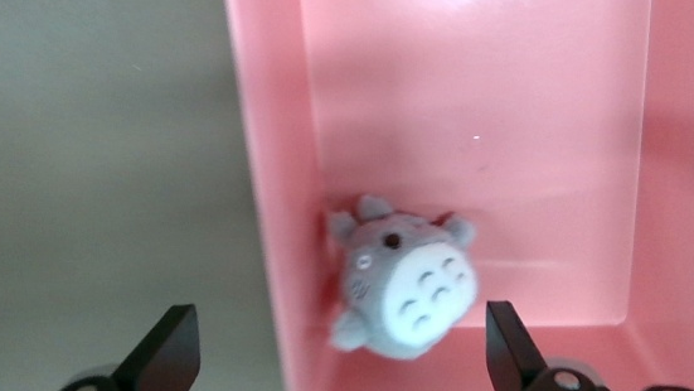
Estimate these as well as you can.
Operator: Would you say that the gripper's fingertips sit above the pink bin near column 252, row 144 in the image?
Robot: no
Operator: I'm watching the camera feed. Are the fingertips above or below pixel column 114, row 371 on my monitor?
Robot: above
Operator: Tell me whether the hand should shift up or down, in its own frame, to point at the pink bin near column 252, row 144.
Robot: up
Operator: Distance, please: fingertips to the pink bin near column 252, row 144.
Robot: 10.8 cm
